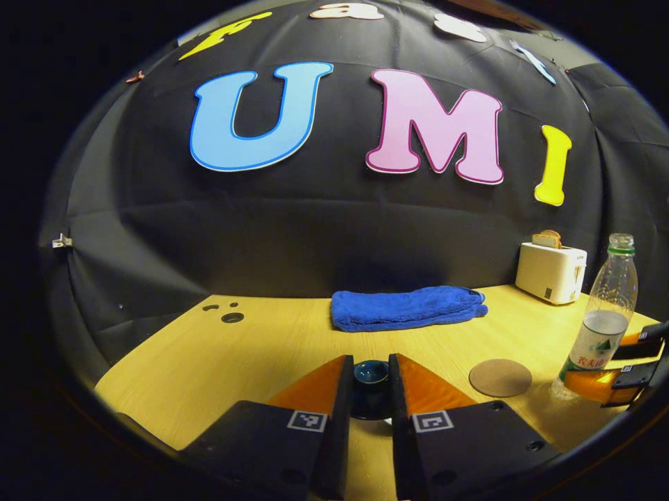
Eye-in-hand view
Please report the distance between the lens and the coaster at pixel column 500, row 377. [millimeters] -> approx. 191 mm
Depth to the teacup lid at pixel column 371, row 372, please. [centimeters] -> approx. 12 cm
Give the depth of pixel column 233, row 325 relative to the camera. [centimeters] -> approx. 42 cm
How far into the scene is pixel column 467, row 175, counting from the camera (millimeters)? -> approx. 418 mm
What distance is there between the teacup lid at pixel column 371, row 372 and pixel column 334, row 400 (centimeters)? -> approx. 5 cm
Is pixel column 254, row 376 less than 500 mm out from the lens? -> yes
